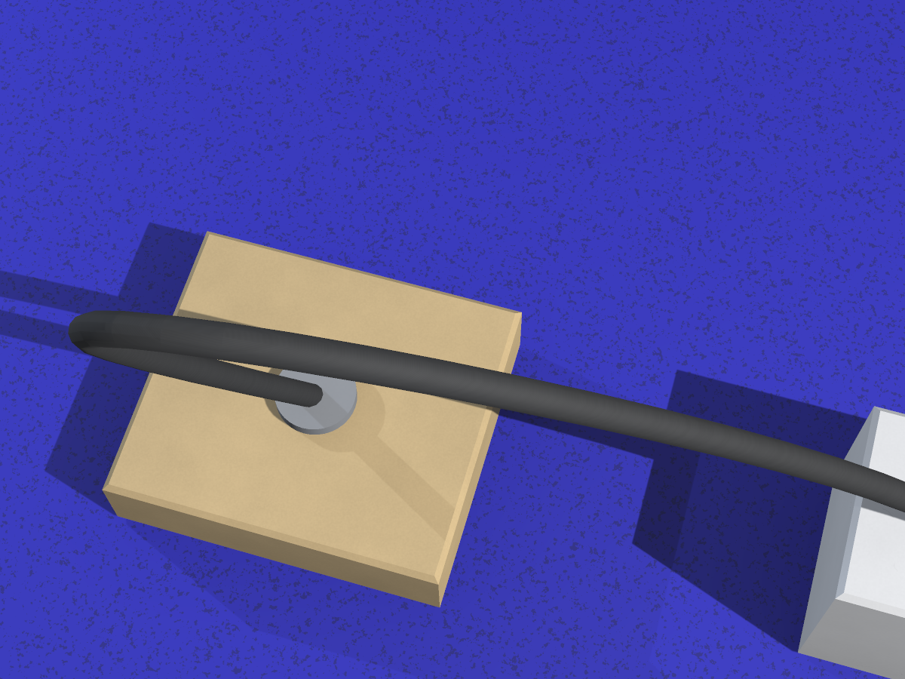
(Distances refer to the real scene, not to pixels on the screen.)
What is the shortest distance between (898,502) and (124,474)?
0.264 meters

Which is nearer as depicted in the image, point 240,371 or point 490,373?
point 490,373

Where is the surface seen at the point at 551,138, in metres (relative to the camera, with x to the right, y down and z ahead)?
(0.040, -0.082, 0.679)

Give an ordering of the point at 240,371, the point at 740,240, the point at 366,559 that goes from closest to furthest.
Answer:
the point at 240,371 < the point at 366,559 < the point at 740,240

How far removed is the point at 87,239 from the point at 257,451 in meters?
0.132

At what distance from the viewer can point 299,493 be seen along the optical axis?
0.581 m

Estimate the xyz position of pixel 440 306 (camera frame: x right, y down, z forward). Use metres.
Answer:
(-0.005, -0.012, 0.612)

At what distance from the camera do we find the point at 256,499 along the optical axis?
580mm

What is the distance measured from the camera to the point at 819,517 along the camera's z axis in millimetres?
609

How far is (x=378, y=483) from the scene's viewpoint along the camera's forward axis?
58.3 cm

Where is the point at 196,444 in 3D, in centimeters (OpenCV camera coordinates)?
(-9.1, 3.7, 58.9)

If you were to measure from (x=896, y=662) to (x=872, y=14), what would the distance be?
0.285 metres

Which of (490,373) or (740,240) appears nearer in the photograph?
(490,373)

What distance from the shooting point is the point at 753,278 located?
2.136ft

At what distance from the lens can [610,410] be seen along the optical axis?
41.0 cm

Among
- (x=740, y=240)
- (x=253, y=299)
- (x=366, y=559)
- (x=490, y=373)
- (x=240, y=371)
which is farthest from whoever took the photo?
(x=740, y=240)

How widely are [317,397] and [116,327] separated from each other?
0.692ft

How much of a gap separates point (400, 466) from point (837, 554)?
0.152 meters

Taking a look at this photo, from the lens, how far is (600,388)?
0.632 metres

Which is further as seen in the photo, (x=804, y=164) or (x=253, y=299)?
(x=804, y=164)

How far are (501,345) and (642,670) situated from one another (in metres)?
0.126

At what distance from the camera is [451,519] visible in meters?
0.577

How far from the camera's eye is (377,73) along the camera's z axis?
27.31 inches
